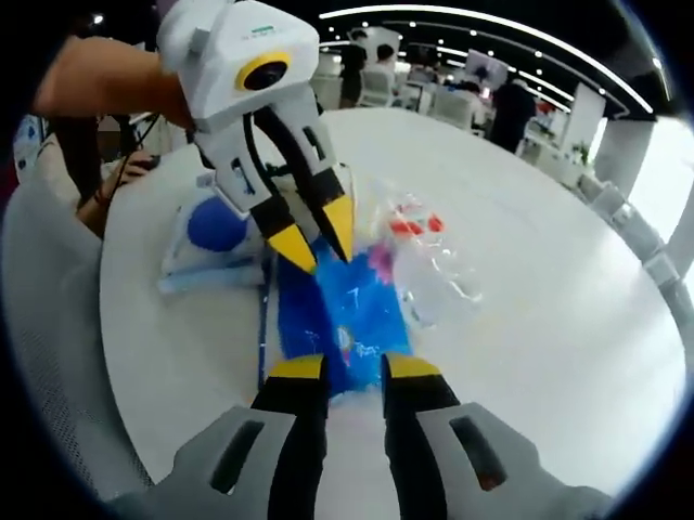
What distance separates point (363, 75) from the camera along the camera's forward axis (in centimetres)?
216.0

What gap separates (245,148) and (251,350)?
13.6cm

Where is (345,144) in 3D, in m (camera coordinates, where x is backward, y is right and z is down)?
(-0.448, -0.014, -0.235)

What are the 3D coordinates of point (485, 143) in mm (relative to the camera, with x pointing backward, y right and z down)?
(-711, 518, -437)

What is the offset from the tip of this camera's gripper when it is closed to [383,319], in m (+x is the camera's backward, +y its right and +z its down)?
(-0.026, 0.010, -0.012)

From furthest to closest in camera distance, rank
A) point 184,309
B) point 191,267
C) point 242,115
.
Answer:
1. point 191,267
2. point 184,309
3. point 242,115

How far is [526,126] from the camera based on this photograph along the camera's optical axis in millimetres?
1611

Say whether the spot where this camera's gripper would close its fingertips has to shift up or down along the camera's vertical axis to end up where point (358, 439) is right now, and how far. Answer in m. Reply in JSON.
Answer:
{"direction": "down", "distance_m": 0.058}

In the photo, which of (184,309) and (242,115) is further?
(184,309)

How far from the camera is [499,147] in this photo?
717mm

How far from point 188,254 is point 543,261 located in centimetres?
44.3

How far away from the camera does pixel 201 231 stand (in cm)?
20.9

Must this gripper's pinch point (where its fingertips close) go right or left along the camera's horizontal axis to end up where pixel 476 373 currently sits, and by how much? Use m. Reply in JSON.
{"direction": "right", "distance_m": 0.085}

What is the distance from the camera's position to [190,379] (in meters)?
0.117

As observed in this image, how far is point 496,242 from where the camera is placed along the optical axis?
0.860 ft

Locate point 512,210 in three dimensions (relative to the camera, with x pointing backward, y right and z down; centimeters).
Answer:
(-33.5, 28.7, -8.0)

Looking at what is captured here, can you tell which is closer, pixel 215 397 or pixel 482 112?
pixel 215 397

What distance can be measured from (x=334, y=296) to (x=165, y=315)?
0.153 metres

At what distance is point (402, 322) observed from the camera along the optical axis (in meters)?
0.158

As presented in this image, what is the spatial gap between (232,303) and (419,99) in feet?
12.502

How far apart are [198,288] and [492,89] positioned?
11.581ft

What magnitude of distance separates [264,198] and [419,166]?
0.353 m

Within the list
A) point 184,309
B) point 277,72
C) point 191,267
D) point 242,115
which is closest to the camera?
point 277,72

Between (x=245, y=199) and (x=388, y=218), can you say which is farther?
(x=388, y=218)

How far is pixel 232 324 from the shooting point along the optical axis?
156 millimetres

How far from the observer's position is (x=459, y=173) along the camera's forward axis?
1.334ft

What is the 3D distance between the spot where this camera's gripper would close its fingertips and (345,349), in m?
0.016
